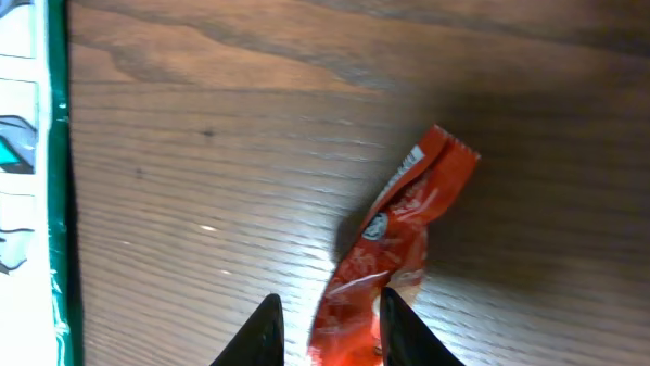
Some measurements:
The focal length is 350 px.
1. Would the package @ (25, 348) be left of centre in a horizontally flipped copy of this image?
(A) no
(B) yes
A
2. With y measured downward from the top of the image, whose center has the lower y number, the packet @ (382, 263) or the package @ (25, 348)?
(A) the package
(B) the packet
B
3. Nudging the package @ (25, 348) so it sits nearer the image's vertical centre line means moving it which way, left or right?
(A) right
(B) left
A
